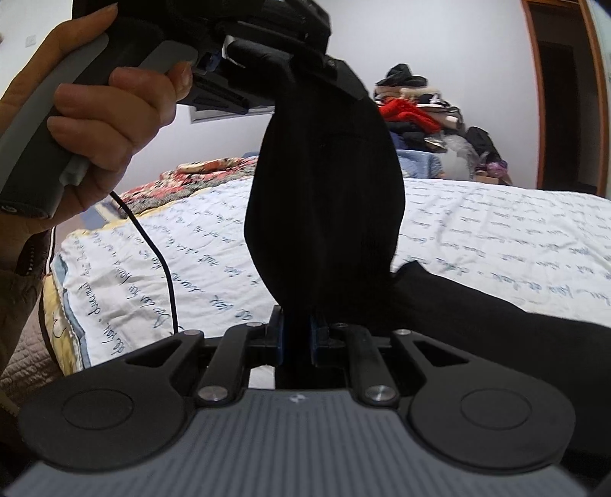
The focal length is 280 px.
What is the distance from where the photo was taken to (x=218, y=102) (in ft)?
0.581

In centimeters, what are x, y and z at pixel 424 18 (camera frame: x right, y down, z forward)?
(123.2, -223.9, 193.0)

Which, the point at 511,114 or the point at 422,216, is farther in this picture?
the point at 511,114

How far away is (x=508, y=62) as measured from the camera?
1.634 meters

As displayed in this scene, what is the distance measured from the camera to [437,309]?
0.241 metres

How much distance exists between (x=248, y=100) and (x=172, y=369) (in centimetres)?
17.8

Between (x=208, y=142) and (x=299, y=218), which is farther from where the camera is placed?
(x=208, y=142)

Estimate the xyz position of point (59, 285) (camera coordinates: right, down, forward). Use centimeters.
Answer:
(-44.5, 7.4, 38.4)

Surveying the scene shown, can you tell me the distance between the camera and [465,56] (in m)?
1.879

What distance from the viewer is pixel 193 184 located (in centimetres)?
130.6

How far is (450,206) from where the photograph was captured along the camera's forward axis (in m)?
0.531

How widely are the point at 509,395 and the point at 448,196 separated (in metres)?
0.649

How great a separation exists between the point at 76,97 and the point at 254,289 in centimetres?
28.2

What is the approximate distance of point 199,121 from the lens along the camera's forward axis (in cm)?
239.5

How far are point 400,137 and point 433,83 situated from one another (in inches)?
35.40

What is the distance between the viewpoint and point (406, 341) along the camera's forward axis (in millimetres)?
80

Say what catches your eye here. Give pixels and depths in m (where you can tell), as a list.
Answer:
- bedspread (497, 229): 0.407 m
- pants (325, 199)

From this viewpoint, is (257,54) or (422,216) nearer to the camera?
(257,54)
